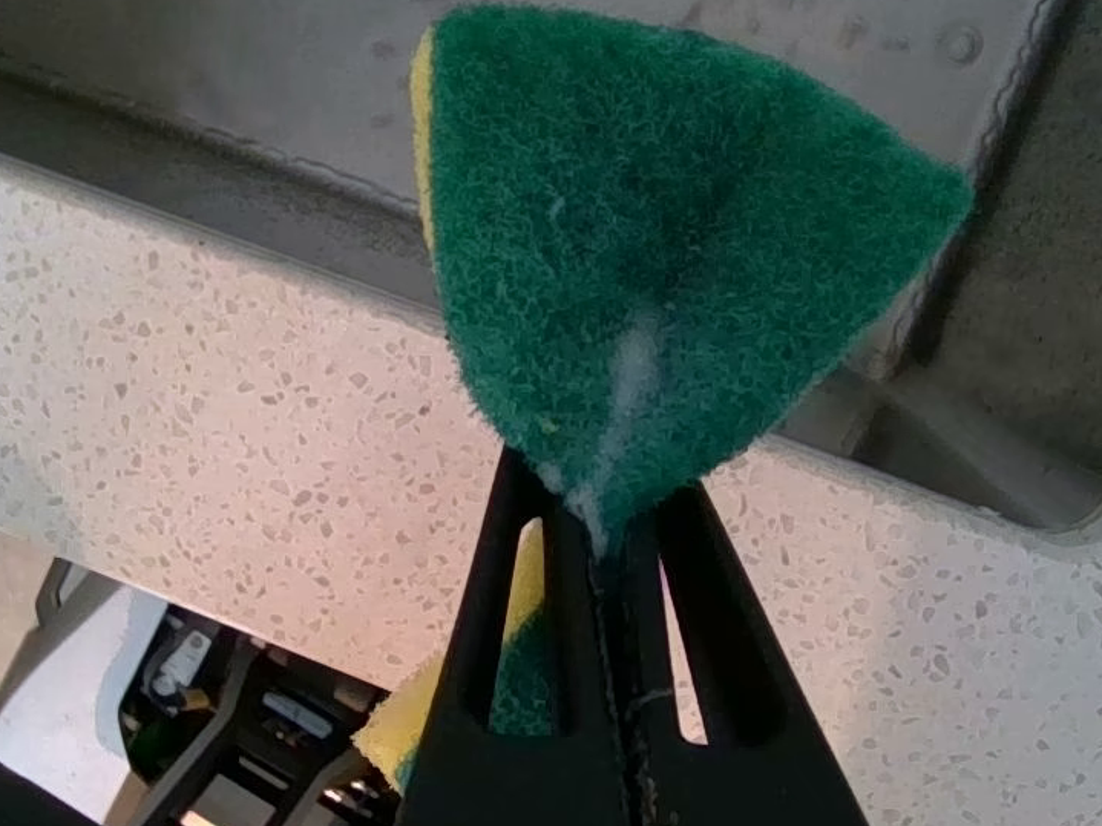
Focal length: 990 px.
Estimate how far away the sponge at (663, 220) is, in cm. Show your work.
Physical size ≈ 4.9 cm
Endpoints: (492, 4), (802, 395)
Apparent size = √((802 − 492)² + (395 − 4)²) = 499 px
Distance from the camera = focal length × physical size ÷ apparent size = 990 × 4.9 ÷ 499 = 9.7 cm
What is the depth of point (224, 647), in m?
1.03
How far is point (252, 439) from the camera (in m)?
0.27
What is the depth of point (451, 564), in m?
0.27
